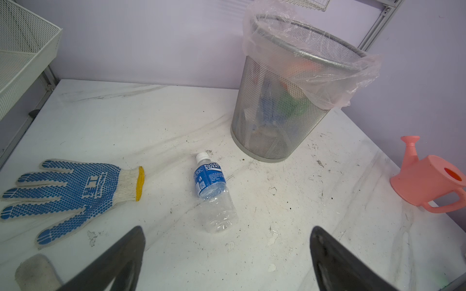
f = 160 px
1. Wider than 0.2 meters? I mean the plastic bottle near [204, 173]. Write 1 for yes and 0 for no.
0
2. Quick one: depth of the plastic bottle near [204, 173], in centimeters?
Its depth is about 33.9 centimeters.
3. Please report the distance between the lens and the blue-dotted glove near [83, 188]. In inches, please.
Approximately 12.7 inches.
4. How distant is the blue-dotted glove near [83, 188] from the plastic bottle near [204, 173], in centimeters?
Straight line: 23.7 centimeters.
